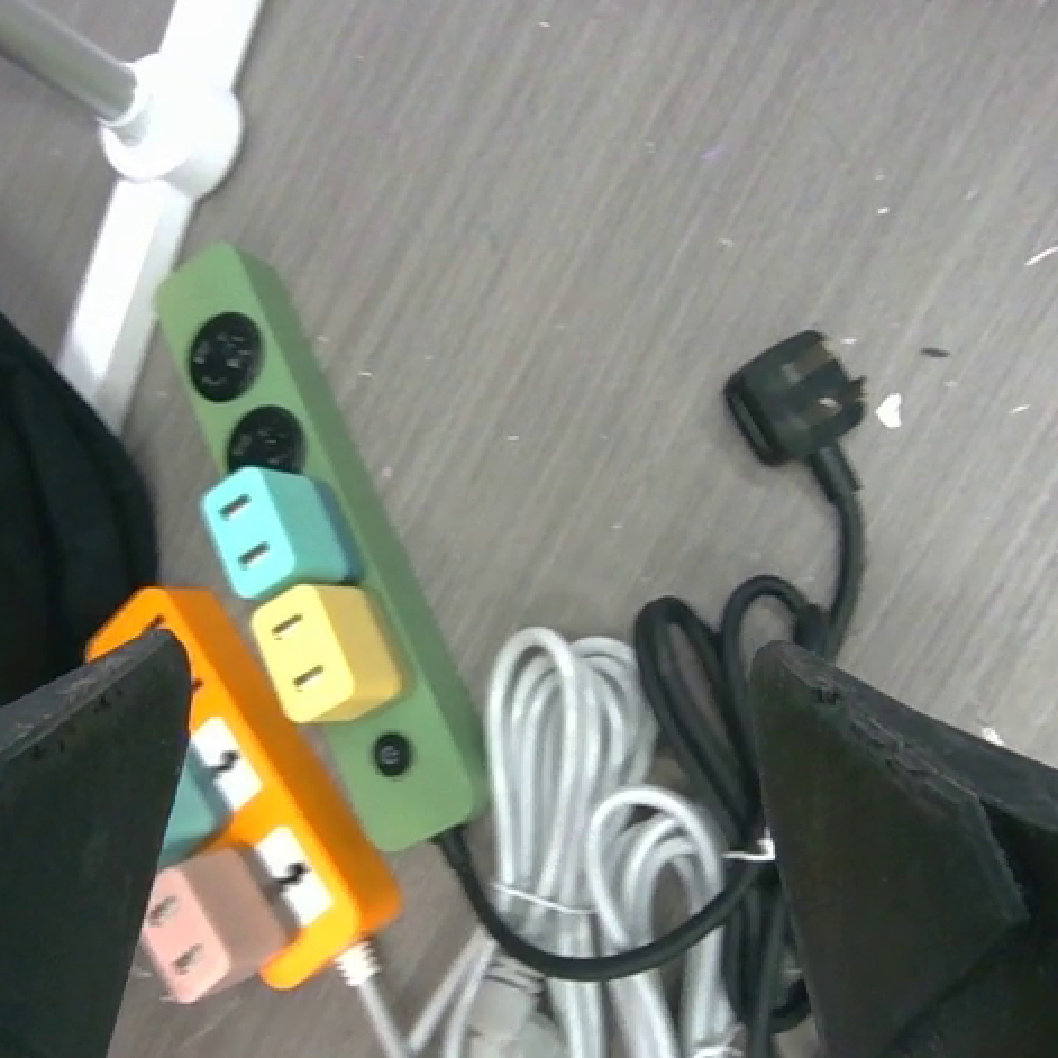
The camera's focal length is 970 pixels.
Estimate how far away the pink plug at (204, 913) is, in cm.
30.9
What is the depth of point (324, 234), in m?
0.404
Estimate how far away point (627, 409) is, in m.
0.347
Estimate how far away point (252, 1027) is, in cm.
38.4
